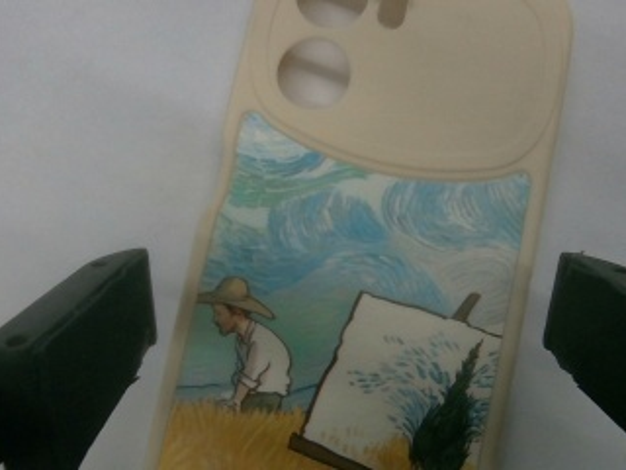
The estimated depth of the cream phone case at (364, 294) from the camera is 100 mm.
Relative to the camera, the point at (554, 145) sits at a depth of 108 mm.
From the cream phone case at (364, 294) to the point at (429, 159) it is 37 mm.
